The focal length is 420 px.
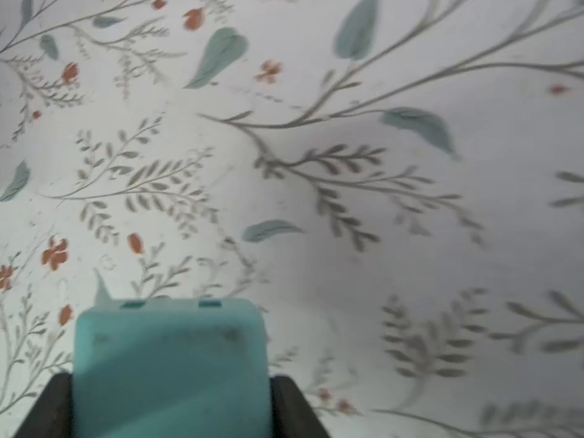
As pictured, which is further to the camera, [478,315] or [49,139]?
[49,139]

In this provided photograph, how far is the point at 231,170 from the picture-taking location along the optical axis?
7.03 inches

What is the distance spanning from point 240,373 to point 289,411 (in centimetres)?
1.1

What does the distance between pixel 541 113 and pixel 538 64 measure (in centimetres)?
1.6

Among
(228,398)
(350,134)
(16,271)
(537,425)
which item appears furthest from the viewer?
(16,271)

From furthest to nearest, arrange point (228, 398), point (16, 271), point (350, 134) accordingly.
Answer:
point (16, 271)
point (350, 134)
point (228, 398)

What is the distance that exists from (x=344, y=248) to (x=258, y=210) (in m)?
0.035

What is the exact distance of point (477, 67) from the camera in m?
0.166

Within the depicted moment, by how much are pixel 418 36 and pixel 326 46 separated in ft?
0.108

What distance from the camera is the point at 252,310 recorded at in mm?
91

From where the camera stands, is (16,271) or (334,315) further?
(16,271)

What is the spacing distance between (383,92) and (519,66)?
42 mm

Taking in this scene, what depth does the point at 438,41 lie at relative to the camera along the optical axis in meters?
0.170

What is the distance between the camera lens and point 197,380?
8.4cm

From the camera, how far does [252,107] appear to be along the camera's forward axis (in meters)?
0.180

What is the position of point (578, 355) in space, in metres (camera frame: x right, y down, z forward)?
(0.077, 0.034, 0.151)

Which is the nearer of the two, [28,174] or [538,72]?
[538,72]

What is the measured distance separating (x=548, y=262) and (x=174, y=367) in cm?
12.2

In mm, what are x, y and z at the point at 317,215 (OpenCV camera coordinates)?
(8, -2, 169)

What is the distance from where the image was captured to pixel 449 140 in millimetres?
165

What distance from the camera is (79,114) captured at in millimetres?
200

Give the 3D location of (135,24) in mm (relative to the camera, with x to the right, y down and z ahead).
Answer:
(-81, -97, 200)

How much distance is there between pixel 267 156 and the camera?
0.579ft
